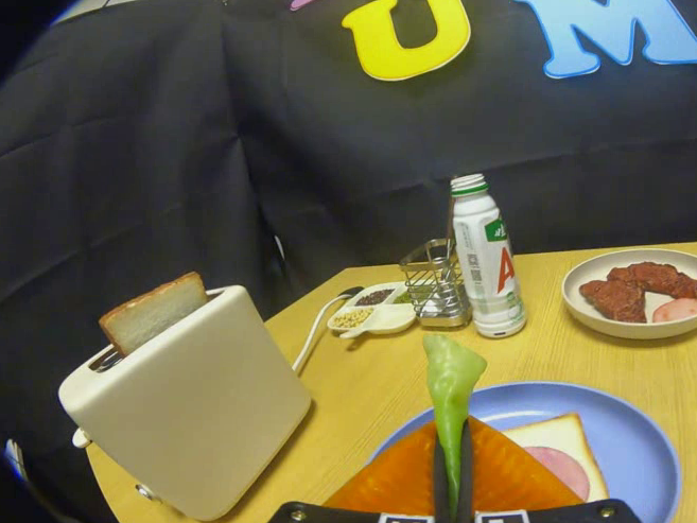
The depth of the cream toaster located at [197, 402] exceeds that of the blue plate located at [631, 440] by 0.095 metres.
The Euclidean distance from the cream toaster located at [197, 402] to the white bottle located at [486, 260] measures 0.319 metres.
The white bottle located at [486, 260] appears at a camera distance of 0.348 metres.
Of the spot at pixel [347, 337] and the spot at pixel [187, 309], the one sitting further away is the spot at pixel [347, 337].
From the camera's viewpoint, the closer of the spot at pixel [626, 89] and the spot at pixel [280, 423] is the spot at pixel [280, 423].
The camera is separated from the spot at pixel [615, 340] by 0.281 metres.
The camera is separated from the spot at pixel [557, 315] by 0.376 metres.
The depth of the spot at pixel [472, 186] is 0.338 metres.
